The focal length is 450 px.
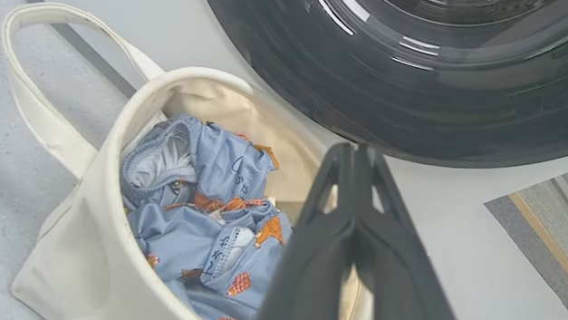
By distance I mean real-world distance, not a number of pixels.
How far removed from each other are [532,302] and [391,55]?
106.0cm

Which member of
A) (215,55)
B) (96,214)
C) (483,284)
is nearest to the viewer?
(96,214)

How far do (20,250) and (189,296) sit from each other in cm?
20.6

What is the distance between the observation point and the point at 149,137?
1.550ft

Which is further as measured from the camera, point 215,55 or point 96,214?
point 215,55

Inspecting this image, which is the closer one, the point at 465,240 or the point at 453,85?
the point at 453,85

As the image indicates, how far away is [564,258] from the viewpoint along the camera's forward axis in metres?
1.389

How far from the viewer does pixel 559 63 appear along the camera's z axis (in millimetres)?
352

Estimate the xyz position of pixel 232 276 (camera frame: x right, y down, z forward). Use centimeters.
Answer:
(-4.2, 10.0, 41.2)

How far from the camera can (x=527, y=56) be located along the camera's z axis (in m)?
0.376

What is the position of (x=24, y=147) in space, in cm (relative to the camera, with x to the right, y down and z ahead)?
(-27.9, -1.6, 53.7)

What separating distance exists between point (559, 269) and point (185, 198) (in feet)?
4.467

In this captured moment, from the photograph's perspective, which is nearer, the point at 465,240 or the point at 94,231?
the point at 94,231

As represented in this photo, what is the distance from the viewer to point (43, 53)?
0.577m

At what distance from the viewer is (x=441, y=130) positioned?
426 millimetres

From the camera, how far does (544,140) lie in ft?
1.262

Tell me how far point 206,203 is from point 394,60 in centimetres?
24.3

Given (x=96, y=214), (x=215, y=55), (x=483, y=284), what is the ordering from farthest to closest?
1. (x=483, y=284)
2. (x=215, y=55)
3. (x=96, y=214)

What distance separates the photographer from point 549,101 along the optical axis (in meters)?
0.364

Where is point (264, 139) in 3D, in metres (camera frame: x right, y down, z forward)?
(-0.023, -0.024, 0.536)

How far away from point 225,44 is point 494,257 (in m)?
0.944

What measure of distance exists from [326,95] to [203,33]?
0.529ft

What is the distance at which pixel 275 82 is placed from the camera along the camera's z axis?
0.458 m
